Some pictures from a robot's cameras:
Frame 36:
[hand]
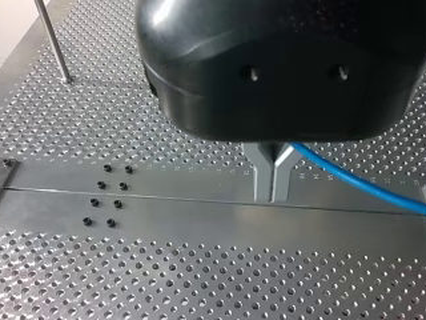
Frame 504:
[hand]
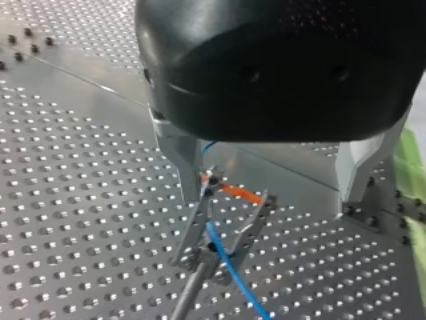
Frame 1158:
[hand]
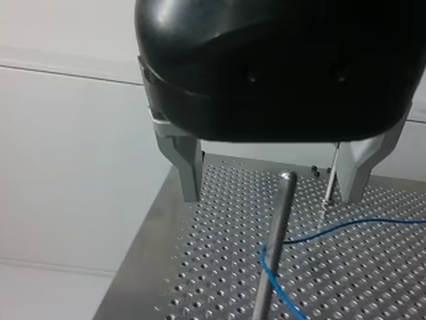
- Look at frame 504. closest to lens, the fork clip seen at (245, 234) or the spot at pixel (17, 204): the fork clip seen at (245, 234)
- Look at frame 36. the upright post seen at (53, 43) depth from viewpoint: 67 centimetres
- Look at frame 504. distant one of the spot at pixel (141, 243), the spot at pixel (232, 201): the spot at pixel (232, 201)
